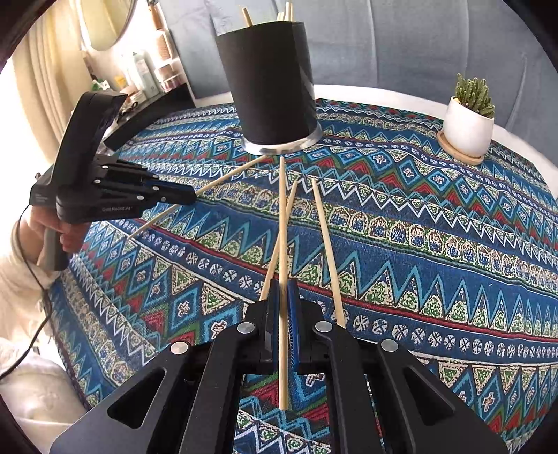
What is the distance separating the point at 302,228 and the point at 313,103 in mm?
170

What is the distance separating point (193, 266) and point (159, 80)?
703mm

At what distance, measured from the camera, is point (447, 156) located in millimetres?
208

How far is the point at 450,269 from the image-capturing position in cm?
12.9

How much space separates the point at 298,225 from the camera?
0.183 metres

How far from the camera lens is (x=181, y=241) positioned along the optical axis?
7.77 inches

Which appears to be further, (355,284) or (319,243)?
(319,243)

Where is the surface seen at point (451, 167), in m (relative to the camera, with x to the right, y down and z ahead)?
(0.213, -0.080, 0.192)

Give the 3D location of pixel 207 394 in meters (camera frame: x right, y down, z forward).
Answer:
(-0.019, 0.044, 0.044)

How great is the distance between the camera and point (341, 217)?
0.180 metres

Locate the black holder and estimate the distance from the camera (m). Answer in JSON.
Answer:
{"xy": [270, 80], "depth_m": 0.188}

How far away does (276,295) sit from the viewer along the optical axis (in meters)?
0.104

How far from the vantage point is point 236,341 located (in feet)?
0.224

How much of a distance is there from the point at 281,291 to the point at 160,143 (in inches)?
16.97

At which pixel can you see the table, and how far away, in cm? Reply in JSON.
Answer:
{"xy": [436, 244], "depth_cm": 14.5}

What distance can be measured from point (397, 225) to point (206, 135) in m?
0.341

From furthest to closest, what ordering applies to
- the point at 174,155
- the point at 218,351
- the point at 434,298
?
1. the point at 174,155
2. the point at 434,298
3. the point at 218,351

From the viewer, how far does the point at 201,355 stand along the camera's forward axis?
65mm

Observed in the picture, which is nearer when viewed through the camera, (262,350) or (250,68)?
(262,350)
